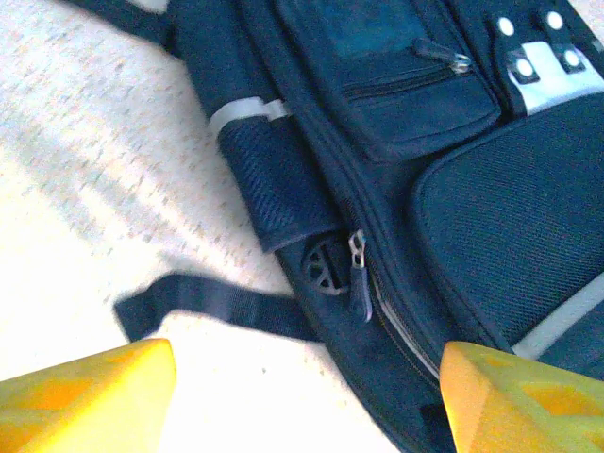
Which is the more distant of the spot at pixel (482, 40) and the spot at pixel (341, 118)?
spot at pixel (482, 40)
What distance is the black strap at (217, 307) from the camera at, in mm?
220
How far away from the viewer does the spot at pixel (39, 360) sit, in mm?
186
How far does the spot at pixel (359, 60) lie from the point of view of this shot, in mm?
214
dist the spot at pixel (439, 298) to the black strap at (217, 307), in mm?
126
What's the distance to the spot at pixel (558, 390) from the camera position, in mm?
70
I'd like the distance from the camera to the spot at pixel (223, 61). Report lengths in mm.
206
